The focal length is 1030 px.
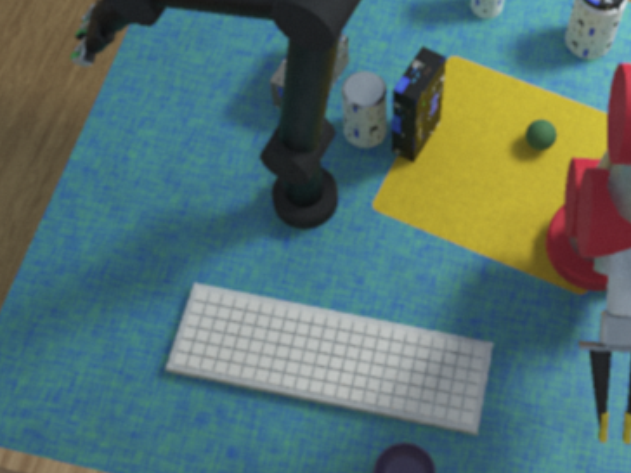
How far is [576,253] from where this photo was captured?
4.788 ft

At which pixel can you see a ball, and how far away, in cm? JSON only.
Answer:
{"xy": [541, 134], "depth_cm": 153.4}

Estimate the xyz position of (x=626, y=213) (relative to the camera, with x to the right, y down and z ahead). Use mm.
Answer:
(358, -25, 1154)

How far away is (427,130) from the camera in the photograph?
5.102ft

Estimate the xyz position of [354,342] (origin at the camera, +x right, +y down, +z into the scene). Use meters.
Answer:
(0.056, 0.147, 1.444)

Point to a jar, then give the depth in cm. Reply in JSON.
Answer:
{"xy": [597, 12], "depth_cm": 153.0}

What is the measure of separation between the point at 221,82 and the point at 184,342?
17.37 inches

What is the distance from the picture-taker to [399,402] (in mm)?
1404

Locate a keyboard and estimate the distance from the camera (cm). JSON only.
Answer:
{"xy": [331, 357], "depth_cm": 143.7}

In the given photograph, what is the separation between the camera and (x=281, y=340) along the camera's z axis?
145.2 centimetres

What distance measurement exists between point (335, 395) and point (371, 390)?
5.0 cm

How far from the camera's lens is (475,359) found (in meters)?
1.422

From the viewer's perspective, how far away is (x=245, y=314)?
147.5 centimetres

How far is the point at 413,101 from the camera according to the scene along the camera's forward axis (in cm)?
142.3

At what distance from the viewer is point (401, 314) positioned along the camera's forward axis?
4.840 feet
